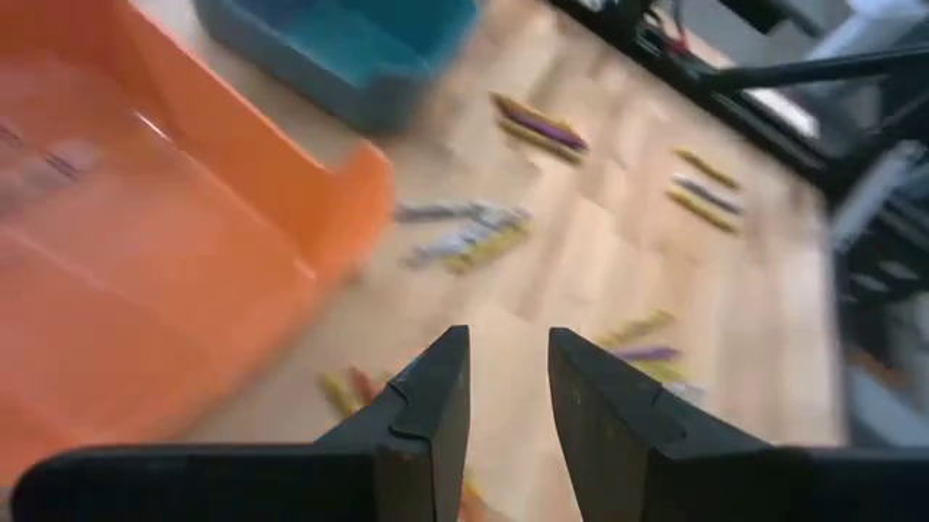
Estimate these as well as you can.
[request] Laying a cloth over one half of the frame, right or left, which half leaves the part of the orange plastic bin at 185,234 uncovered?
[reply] right
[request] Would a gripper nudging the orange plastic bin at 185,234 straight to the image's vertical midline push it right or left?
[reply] right
